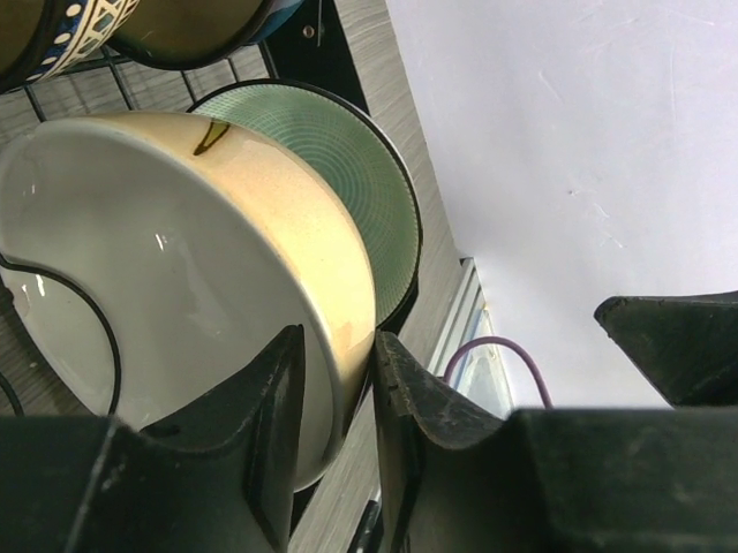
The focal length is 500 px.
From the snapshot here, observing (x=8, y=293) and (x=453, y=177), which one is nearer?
(x=8, y=293)

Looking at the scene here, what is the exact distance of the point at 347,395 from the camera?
0.372ft

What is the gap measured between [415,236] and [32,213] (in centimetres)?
12.1

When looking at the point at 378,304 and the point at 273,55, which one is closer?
the point at 378,304

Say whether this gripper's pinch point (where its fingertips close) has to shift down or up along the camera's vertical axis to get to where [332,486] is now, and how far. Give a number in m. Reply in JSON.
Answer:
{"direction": "down", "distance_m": 0.117}

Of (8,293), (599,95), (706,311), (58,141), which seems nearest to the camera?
(58,141)

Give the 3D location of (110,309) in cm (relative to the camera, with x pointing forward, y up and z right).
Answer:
(16.3, -1.1, -8.7)

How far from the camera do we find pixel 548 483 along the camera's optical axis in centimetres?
3.2

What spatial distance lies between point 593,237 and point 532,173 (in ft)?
0.345

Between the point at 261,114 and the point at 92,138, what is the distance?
8.1 centimetres

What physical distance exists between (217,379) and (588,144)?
1.596ft

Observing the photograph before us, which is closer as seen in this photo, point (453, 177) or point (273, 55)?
point (273, 55)

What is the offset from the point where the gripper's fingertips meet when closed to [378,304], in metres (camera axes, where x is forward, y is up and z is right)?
(0.050, 0.008, 0.014)

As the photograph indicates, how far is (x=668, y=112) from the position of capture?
0.489 metres

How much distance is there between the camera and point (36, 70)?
0.339 feet

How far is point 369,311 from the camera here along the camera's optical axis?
0.126 m

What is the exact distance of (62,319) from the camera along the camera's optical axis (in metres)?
0.158

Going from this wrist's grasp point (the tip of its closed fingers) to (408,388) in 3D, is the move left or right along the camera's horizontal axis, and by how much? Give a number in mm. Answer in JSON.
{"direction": "right", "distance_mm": 17}

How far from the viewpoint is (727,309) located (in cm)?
22.8

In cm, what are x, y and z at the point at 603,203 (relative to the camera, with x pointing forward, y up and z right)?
(55.7, 8.0, 25.6)

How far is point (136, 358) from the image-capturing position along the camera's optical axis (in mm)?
170

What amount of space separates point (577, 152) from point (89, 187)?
51.2 cm

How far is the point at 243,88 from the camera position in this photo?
0.565ft

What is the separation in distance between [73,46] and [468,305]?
0.551 metres

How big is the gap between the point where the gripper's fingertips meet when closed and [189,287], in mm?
54

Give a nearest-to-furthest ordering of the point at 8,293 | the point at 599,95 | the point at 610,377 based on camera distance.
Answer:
1. the point at 8,293
2. the point at 599,95
3. the point at 610,377

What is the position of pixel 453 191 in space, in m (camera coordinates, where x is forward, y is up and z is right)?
(0.603, 0.101, 0.101)
